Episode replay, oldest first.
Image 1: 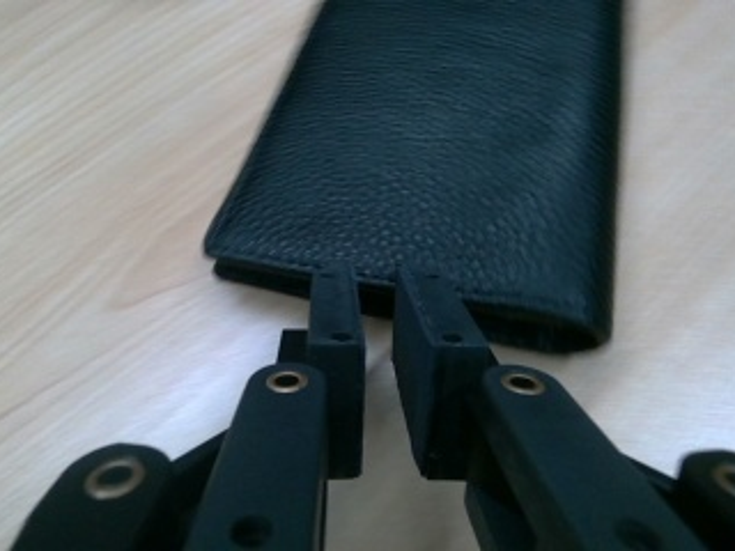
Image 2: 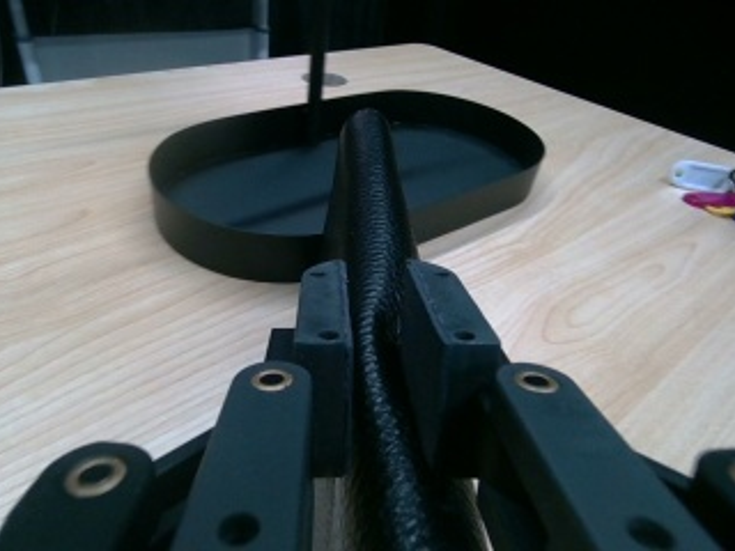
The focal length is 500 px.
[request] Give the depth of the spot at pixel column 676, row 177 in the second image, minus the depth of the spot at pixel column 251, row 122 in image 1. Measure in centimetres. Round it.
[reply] 27 cm
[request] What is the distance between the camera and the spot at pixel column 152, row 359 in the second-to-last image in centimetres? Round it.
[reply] 12 cm
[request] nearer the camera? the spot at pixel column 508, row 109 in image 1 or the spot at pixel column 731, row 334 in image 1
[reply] The spot at pixel column 731, row 334 in image 1
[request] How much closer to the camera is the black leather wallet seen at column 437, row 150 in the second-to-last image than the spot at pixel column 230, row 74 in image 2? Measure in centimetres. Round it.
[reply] 38 cm
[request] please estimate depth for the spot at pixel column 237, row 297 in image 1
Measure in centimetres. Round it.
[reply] 13 cm
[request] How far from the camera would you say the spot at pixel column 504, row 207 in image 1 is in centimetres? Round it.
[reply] 13 cm
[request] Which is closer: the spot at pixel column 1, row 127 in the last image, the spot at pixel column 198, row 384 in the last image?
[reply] The spot at pixel column 198, row 384 in the last image
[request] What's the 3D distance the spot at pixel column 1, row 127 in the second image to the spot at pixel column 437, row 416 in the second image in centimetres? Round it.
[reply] 42 cm
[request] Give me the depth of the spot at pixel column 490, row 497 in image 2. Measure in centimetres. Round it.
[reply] 8 cm
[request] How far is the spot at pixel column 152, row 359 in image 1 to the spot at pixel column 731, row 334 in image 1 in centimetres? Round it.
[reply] 14 cm
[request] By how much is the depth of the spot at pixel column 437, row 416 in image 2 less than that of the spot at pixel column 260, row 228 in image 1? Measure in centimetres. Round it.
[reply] 5 cm
